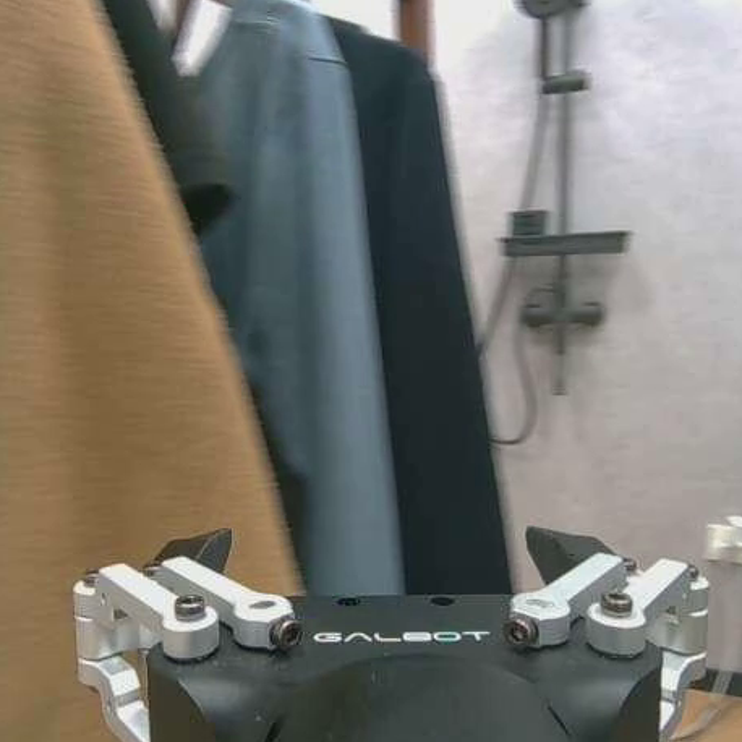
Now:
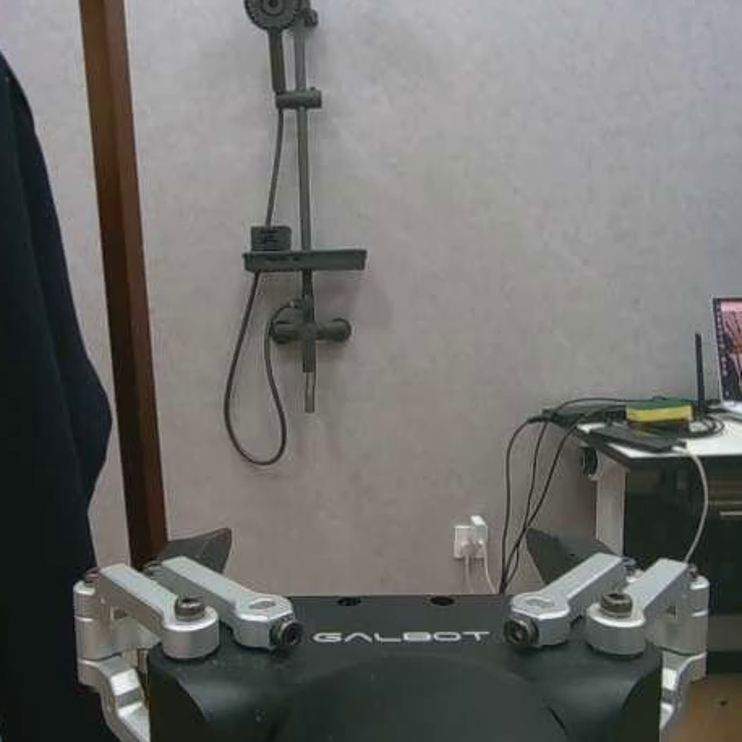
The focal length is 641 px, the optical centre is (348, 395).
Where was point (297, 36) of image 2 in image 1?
[565, 21]
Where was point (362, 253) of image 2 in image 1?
[622, 235]
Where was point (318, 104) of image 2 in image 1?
[583, 86]
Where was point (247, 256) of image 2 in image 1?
[501, 241]
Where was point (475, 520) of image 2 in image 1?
[734, 521]
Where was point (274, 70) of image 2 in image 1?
[540, 57]
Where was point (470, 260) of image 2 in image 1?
out of view
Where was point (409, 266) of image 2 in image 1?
[674, 247]
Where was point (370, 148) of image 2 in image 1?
[637, 126]
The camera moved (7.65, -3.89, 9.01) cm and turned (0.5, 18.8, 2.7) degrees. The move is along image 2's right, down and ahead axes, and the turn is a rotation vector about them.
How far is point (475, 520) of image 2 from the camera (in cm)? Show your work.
In image 1: (734, 521)
Lens distortion: small
Without the rotation = (734, 521) rotated by (-0.5, -18.8, -2.7) degrees = (492, 499)
Shift in y = 499 − 520 = -21 px
Pixels from centre = 499 − 395 = 104 px
Depth = (focal length × move down − pixels from centre × move ahead) / shift = (641 × (-3.89) − 104 × 9.01) / (-21) = (-2493.49 − 937.04) / (-21) = -3430.53 / (-21) = 163.4 cm
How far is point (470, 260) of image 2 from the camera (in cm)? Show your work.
In image 1: out of view, so can't triangulate
Depth by eye ≈ 152.9 cm
